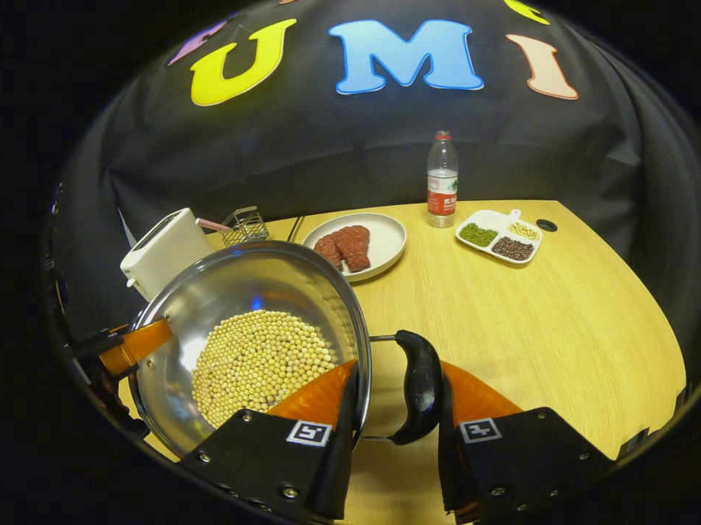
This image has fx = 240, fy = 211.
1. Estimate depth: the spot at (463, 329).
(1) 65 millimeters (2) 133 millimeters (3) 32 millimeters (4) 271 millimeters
4
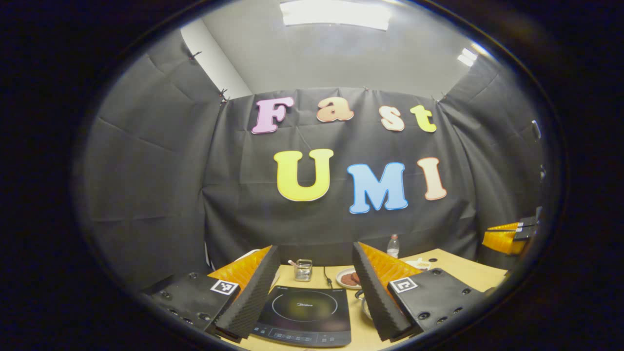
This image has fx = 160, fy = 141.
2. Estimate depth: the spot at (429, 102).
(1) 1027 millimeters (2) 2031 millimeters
1
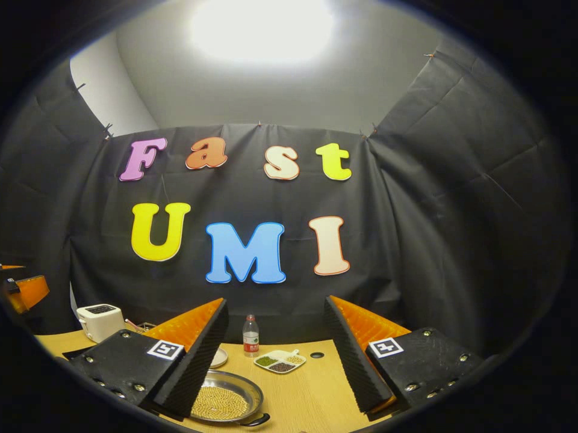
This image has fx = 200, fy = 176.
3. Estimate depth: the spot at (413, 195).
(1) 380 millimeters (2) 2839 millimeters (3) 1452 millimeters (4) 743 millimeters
4
